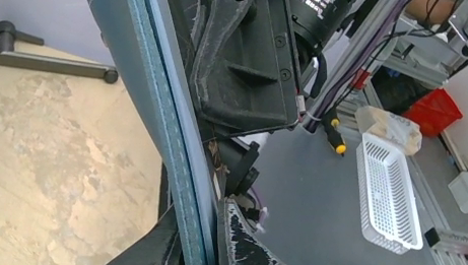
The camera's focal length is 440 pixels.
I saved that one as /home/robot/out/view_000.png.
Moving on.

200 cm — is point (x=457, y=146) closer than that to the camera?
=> Nope
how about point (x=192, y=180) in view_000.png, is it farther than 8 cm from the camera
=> Yep
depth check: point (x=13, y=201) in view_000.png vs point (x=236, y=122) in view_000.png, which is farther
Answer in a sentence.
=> Seen from the camera, of point (x=13, y=201) in view_000.png and point (x=236, y=122) in view_000.png the further one is point (x=13, y=201) in view_000.png.
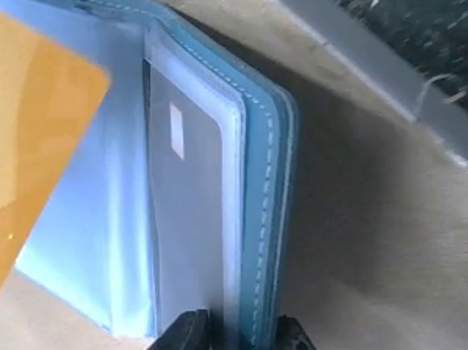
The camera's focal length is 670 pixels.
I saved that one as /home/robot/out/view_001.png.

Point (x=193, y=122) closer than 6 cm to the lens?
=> Nope
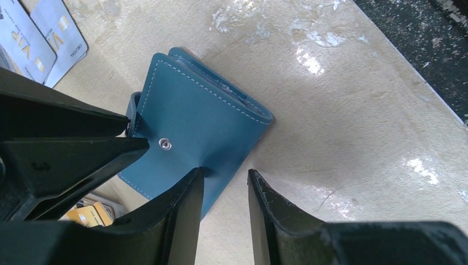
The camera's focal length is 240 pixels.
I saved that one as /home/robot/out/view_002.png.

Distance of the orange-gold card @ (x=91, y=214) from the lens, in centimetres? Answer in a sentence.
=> The orange-gold card @ (x=91, y=214) is at a depth of 22.5 cm.
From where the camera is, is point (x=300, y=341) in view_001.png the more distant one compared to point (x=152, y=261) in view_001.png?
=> Nope
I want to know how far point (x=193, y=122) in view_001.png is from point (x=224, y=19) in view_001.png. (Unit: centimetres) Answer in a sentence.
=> The distance of point (x=193, y=122) in view_001.png from point (x=224, y=19) in view_001.png is about 3.3 cm.
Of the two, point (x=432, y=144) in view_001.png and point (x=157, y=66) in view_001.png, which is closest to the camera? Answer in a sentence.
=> In the comparison between point (x=432, y=144) in view_001.png and point (x=157, y=66) in view_001.png, the closer to the camera is point (x=432, y=144) in view_001.png.
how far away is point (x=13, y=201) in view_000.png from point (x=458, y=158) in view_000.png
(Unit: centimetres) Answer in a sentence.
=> The segment joining point (x=458, y=158) in view_000.png and point (x=13, y=201) in view_000.png has a length of 297.1 cm.
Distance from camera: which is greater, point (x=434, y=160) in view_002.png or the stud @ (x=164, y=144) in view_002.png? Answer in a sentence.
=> Measured from the camera, the farther of point (x=434, y=160) in view_002.png and the stud @ (x=164, y=144) in view_002.png is the stud @ (x=164, y=144) in view_002.png.
